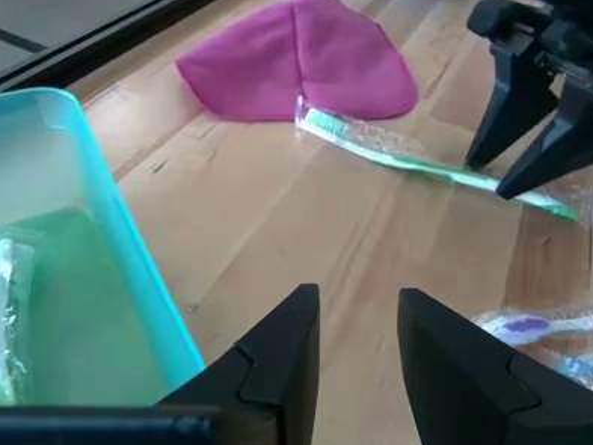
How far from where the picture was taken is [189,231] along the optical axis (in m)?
0.268

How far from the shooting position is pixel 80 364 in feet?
0.686

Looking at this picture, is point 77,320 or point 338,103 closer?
point 77,320

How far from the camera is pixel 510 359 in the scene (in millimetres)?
70

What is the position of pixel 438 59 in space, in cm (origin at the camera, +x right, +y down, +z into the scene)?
(12.8, -14.7, 43.7)

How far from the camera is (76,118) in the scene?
229mm

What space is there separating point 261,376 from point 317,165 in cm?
25.7

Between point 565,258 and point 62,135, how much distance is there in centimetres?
28.0

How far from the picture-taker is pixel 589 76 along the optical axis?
263 millimetres

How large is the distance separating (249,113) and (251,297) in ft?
0.516

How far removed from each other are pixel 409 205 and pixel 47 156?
20.1cm

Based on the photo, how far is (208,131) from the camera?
0.331 metres

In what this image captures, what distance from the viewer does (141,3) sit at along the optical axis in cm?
42.2

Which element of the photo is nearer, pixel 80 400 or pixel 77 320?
pixel 80 400

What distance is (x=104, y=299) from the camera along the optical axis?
23.3cm

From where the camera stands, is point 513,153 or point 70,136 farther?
point 513,153

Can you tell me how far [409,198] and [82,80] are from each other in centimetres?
25.0

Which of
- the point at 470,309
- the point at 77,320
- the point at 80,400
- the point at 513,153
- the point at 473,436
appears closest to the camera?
the point at 473,436

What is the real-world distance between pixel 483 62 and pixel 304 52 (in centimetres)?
16.9

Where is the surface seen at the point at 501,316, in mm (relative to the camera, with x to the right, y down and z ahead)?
(104, 47, 241)

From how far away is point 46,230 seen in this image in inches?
10.19

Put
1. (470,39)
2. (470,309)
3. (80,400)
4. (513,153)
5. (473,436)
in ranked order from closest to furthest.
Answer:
(473,436) < (80,400) < (470,309) < (513,153) < (470,39)

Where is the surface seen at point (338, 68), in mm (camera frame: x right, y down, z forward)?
(35, -125, 398)
